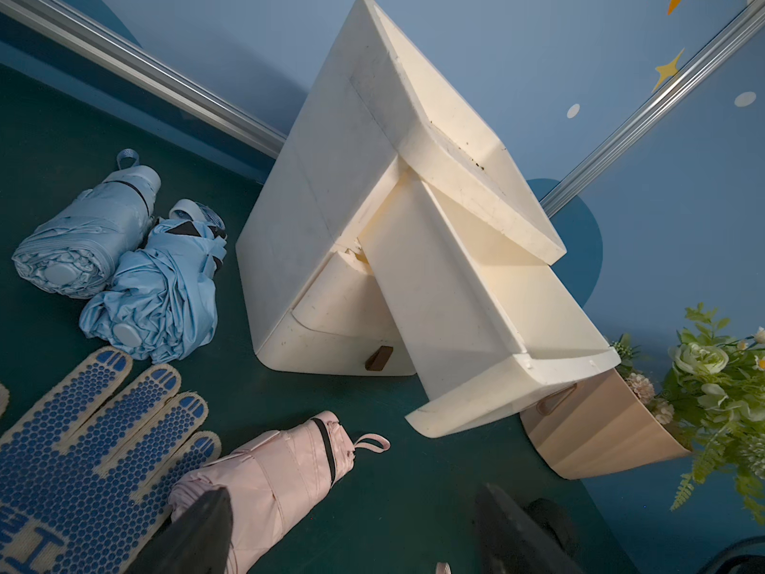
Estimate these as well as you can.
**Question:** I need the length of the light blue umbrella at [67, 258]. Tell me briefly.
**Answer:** Around 14.8 centimetres long.

